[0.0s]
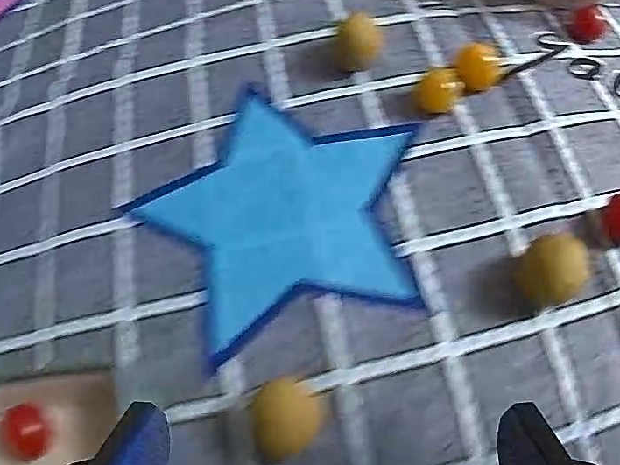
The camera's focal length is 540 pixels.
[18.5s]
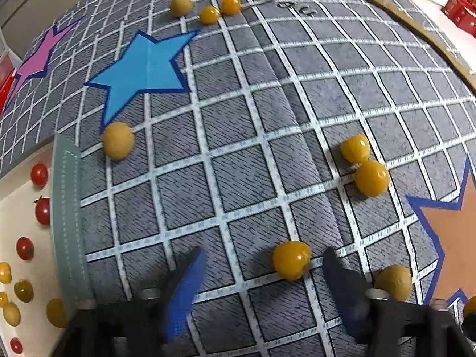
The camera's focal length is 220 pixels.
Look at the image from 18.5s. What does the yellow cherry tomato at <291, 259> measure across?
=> 2.1 centimeters
